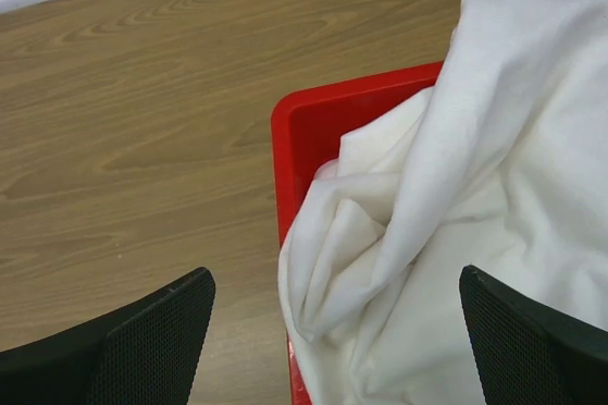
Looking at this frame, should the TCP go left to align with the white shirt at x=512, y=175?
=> No
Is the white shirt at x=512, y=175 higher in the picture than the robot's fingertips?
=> Yes
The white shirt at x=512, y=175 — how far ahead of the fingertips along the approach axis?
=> 74 millimeters
